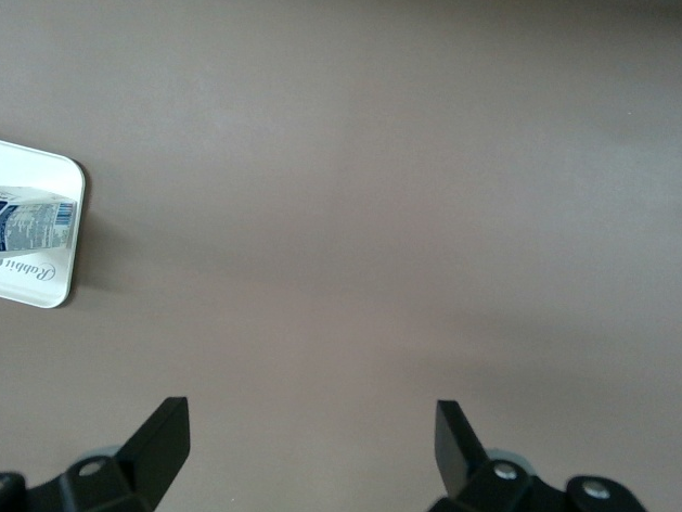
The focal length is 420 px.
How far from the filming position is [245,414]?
0.625 m

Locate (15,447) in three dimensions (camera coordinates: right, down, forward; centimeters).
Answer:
(-51.1, 30.1, 65.7)

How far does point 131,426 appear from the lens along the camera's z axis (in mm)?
640

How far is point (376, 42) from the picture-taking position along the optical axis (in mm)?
537

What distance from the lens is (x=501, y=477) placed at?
0.101 metres

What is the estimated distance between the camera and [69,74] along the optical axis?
56.7cm

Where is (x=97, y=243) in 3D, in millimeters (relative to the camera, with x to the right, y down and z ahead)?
(-349, -18, 600)

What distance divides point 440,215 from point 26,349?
25.35 inches

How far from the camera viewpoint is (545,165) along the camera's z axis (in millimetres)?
546

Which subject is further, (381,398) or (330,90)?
(381,398)

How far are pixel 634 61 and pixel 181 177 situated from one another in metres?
0.607

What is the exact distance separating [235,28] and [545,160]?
17.31 inches

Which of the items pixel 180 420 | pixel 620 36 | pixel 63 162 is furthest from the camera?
pixel 63 162

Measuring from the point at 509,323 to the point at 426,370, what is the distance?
0.132 meters

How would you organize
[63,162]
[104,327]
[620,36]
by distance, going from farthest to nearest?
[104,327] → [63,162] → [620,36]

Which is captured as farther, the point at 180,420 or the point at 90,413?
the point at 90,413

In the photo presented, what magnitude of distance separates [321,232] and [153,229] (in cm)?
23.8

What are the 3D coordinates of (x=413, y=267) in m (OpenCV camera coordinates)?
(0.100, 0.016, 0.577)

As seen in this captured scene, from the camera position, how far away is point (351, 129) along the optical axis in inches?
21.84

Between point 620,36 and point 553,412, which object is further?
point 553,412

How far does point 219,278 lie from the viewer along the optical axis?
596 mm

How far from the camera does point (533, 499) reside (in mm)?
99

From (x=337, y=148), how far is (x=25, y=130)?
43.6 cm
